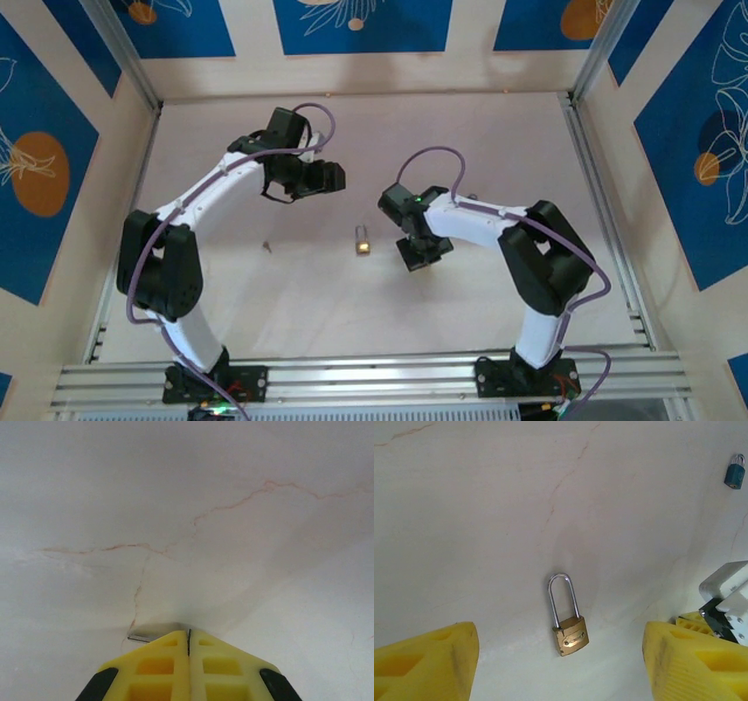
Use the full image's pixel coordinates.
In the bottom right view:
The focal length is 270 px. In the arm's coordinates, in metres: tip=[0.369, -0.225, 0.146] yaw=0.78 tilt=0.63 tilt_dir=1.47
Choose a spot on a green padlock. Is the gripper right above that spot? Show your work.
Green padlock: at (734, 472)
Going straight down, the gripper lands at: (479, 573)
Error right in the image ≈ 0.305 m
Error up in the image ≈ 0.092 m
Image right, in the arm's axes = (cos(yaw), sin(yaw)) = (cos(0.78), sin(0.78)) = (0.711, 0.703)
Image up, in the arm's axes = (-sin(yaw), cos(yaw)) = (-0.703, 0.711)
Move = error right * image right + error up * image up = 0.305 * (0.711, 0.703) + 0.092 * (-0.703, 0.711) = (0.152, 0.280) m
New position = tip + move = (0.369, -0.225) + (0.152, 0.280) = (0.521, 0.055) m
Distance to move = sqrt(0.152^2 + 0.280^2) = 0.319 m
Lined up (within 0.02 m)? 0.319 >= 0.02, so no
